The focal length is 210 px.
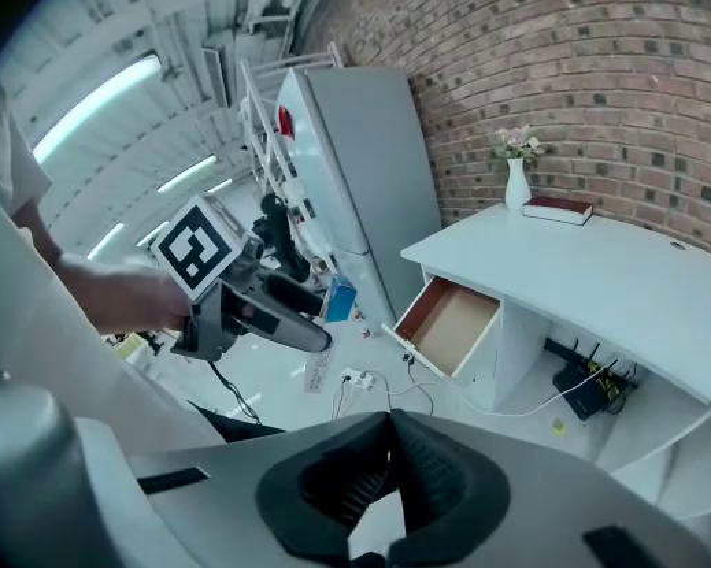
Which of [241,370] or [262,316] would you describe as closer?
[262,316]

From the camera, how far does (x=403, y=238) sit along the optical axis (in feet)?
3.693

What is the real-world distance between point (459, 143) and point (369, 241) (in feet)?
2.310

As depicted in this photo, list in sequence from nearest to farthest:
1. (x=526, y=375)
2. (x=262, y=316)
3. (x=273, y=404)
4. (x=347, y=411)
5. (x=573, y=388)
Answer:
(x=262, y=316) < (x=573, y=388) < (x=526, y=375) < (x=347, y=411) < (x=273, y=404)

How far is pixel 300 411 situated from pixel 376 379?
567 mm

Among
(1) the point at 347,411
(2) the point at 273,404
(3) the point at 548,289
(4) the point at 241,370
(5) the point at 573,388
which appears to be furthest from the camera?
(4) the point at 241,370

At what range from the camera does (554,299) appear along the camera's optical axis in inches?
12.02

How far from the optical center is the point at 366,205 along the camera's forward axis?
98.5cm

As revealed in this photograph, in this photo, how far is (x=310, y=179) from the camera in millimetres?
1138

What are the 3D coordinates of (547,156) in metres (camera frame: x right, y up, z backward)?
(0.728, 0.538, -0.553)

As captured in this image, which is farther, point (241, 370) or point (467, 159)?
point (241, 370)

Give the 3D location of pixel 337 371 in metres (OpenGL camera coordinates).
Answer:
(-0.138, -0.622, -1.404)

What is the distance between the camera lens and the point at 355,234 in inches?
39.87

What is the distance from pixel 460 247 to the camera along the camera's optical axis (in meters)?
0.619

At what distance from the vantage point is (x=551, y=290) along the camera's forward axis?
0.324 metres

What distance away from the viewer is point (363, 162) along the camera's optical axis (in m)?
0.917

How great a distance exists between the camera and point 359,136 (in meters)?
0.870

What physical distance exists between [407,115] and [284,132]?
25.21 inches

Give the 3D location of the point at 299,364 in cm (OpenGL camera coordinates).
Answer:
(-47.3, -65.1, -161.4)

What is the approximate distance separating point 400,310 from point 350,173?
0.819 meters

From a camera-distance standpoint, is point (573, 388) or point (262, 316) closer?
point (262, 316)

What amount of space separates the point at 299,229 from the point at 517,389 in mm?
2025

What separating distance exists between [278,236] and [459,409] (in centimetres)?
190.1
